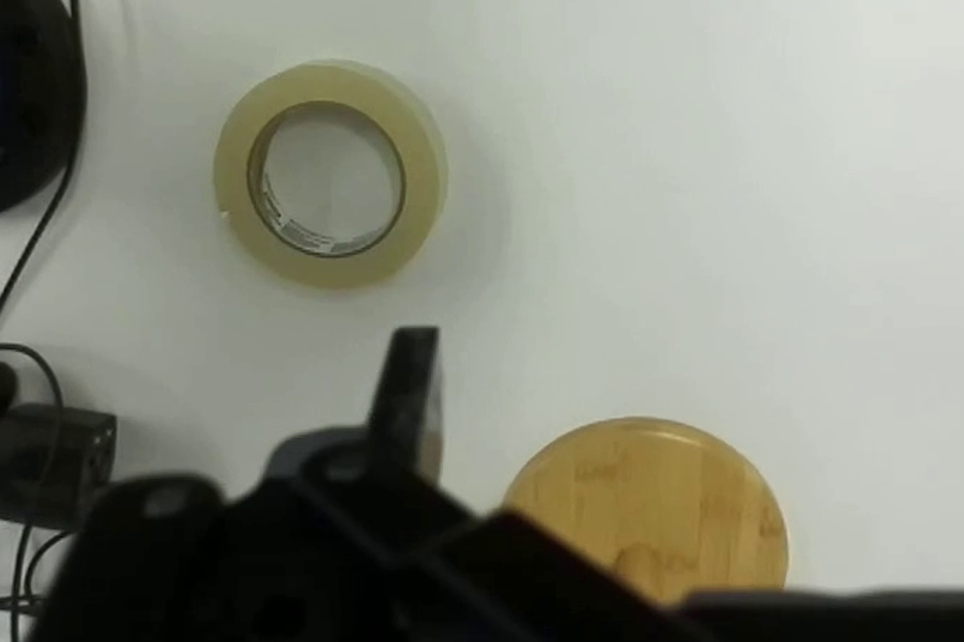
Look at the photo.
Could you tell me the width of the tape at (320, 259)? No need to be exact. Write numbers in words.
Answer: twelve centimetres
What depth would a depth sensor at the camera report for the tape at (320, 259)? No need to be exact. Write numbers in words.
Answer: fifty-three centimetres
